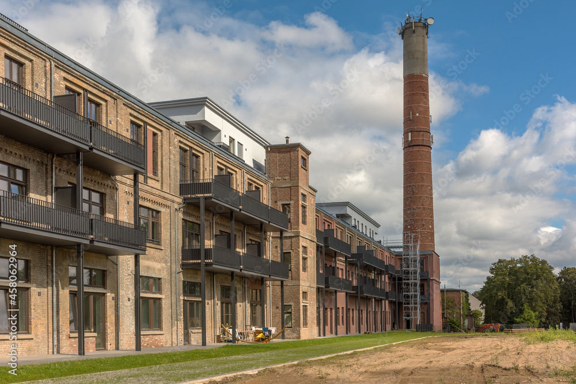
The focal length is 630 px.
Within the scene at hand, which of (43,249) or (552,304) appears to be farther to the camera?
(552,304)

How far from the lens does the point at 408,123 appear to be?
69688mm

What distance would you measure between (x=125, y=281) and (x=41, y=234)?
6.57 m

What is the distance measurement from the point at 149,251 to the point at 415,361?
12.2m

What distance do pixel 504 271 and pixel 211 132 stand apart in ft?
165

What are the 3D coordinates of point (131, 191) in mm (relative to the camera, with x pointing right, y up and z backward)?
(-6227, 34, -25094)

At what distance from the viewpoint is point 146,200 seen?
26.3m

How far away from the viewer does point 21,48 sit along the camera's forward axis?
1920cm

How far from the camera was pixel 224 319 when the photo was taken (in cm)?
3312

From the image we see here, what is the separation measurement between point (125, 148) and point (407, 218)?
5214 centimetres

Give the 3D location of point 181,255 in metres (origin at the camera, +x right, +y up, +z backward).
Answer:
(-4.84, -2.90, -28.70)

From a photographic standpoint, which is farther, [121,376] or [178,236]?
[178,236]

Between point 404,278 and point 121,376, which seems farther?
point 404,278

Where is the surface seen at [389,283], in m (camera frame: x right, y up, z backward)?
(12.43, -11.16, -77.06)

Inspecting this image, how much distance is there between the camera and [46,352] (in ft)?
63.3

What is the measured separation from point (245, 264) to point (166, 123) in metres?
8.59

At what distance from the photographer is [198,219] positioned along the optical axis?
31016mm

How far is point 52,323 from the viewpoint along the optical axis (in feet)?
64.6

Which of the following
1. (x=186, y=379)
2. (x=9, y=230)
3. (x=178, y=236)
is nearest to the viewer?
(x=186, y=379)

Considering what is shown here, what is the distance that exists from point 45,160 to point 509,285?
212 ft

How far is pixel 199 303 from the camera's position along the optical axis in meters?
30.5

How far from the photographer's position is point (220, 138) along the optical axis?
36.3m

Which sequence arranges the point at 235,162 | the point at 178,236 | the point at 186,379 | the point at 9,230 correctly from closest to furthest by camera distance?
the point at 186,379
the point at 9,230
the point at 178,236
the point at 235,162
